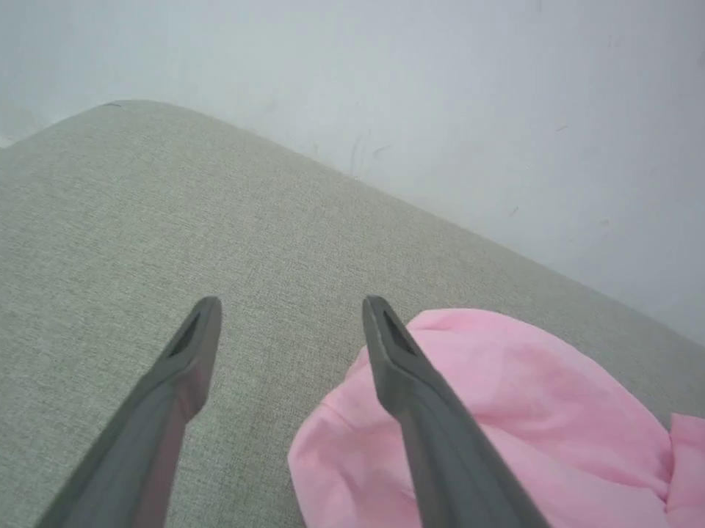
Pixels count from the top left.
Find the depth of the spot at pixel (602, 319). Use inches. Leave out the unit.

16.0

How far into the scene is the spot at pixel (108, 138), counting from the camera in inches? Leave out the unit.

12.0

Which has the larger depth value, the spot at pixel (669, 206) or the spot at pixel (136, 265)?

spot at pixel (669, 206)

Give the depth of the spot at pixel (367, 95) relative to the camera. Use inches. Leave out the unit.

19.9

